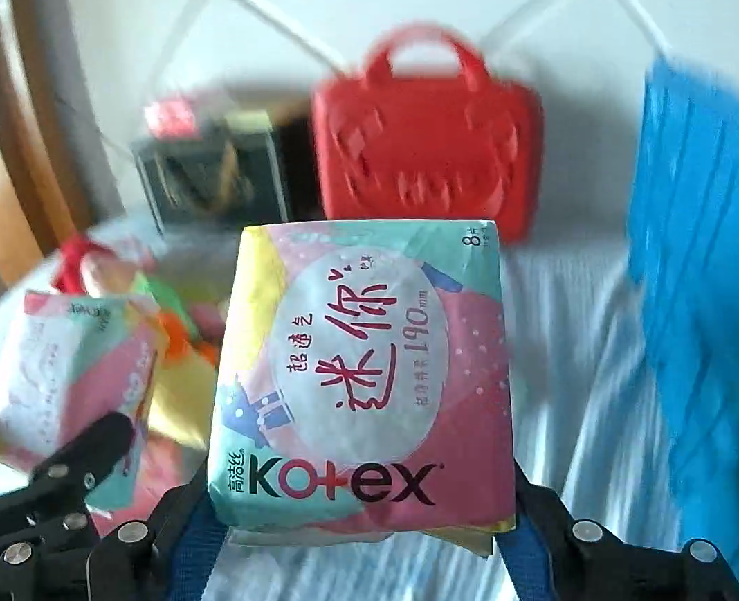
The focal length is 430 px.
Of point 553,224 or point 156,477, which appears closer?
point 156,477

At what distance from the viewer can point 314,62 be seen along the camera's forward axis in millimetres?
637

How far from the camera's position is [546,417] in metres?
0.36

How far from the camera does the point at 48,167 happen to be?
2.388ft

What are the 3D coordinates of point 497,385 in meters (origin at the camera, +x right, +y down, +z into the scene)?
(0.029, 0.019, 0.091)

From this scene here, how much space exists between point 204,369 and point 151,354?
146mm

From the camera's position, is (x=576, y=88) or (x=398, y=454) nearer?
(x=398, y=454)

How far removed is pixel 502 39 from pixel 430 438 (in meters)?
0.66

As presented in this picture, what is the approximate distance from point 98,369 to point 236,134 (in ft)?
1.69

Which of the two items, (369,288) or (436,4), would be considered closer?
(369,288)

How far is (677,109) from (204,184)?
0.66m

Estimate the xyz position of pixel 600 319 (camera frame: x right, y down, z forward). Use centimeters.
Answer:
(28.0, 1.9, 46.3)

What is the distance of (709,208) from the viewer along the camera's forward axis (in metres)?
0.20

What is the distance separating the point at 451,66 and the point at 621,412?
51.0cm

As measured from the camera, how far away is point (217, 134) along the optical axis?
23.25 inches

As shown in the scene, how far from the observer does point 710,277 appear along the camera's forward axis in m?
0.20

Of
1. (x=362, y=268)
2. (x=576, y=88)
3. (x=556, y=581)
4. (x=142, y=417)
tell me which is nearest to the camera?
(x=556, y=581)

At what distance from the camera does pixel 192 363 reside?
1.032 ft

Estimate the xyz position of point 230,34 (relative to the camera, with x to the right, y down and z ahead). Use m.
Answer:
(-0.241, -0.478, 0.624)

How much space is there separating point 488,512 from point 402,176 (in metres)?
0.51

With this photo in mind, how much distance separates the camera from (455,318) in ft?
0.32

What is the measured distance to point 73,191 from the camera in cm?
78.9

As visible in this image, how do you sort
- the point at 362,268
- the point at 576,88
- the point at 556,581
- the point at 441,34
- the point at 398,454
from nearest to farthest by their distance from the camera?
the point at 556,581
the point at 398,454
the point at 362,268
the point at 441,34
the point at 576,88
